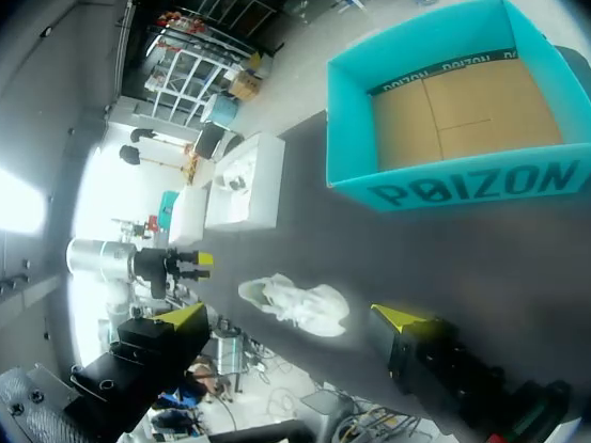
### Is point (186,96) more in the foreground than point (258,394)?
No.

### Is point (393,400) more in the foreground than point (231,342)?
Yes.

### Is point (167,132) more in the foreground than point (351,247)?
No.

### Tell me how far into the scene point (306,414) sits, measured from the camera.
Approximately 3.0 feet.

### How far from point (258,394) is point (351,247)?
Approximately 7.2 feet.

